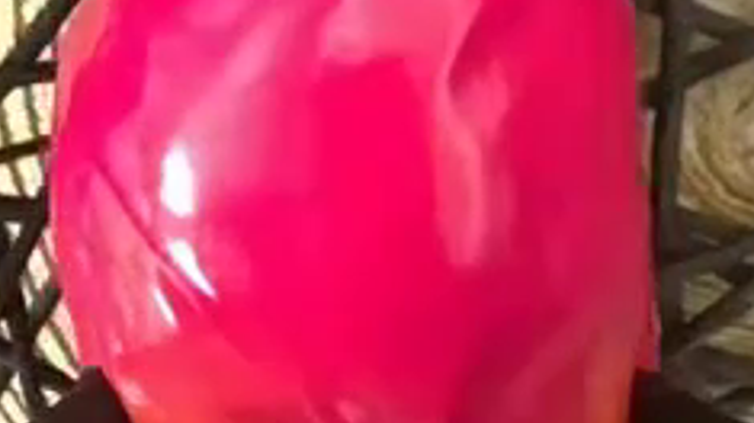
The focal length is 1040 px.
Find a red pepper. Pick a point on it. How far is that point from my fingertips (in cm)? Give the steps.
Where the fingertips would meet: at (381, 415), depth ~ 11.0 cm
Red pepper: at (351, 203), depth ~ 8.2 cm
Ahead = object depth - fingertip depth = 8.2 - 11.0 = -2.8 cm
Right of the fingertips ~ -0.5 cm
Down from the fingertips ~ -2.1 cm
Total distance = sqrt(ahead**2 + right**2 + down**2) = sqrt((-2.8)**2 + (-0.5)**2 + (-2.1)**2) = 3.5 cm
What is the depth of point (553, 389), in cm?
8.8
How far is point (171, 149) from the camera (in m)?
0.084
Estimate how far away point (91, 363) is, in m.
0.095
